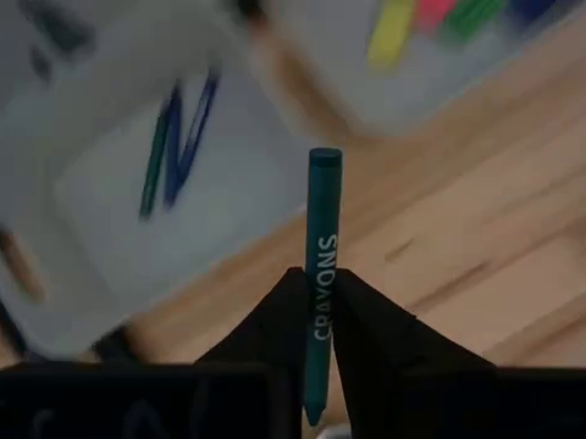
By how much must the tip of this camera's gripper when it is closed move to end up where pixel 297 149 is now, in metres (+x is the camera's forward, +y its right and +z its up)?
(0.184, -0.006, 0.072)

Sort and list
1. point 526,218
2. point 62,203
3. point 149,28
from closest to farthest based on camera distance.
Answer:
1. point 149,28
2. point 526,218
3. point 62,203

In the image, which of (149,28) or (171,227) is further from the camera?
(171,227)

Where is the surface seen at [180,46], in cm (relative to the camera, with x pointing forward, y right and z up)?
(24.8, -7.1, 10.9)

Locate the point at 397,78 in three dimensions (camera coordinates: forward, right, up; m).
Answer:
(0.285, 0.075, 0.101)

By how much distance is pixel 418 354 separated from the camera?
0.203ft

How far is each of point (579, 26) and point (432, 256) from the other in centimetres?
19.1

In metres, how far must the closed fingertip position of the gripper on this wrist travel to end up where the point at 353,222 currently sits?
0.186

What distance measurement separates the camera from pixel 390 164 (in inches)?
11.37

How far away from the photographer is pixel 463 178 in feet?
0.932

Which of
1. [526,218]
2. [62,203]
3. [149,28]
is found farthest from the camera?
[62,203]

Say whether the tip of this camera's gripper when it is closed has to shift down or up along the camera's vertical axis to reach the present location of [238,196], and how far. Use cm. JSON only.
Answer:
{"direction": "up", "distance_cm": 3.7}

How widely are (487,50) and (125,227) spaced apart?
29.6 centimetres

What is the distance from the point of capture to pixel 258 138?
0.296 metres

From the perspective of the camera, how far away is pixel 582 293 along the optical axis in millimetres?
276

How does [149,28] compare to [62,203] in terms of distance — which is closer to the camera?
[149,28]

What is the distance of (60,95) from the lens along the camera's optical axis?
22.9cm

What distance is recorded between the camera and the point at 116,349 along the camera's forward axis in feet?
0.981

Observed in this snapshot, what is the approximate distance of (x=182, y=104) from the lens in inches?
11.81

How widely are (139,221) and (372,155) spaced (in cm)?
18.2

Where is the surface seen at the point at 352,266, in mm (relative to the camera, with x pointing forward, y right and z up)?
(291, 43, -35)

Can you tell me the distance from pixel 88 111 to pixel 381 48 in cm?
20.4

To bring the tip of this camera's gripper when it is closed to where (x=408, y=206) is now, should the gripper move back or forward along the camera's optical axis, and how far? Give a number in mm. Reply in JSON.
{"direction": "forward", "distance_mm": 178}

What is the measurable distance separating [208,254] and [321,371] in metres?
0.208

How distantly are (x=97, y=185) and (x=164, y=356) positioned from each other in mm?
142

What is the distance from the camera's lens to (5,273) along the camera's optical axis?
0.791 feet

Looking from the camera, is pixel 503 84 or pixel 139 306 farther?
pixel 139 306
